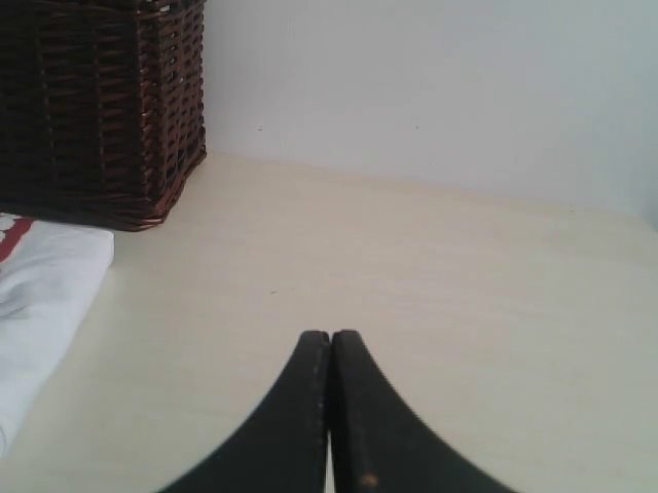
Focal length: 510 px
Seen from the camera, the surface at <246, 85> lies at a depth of 644 millimetres.
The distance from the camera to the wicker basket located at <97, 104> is 437 millimetres.
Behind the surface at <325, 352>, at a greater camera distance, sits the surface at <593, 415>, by 262 millimetres.
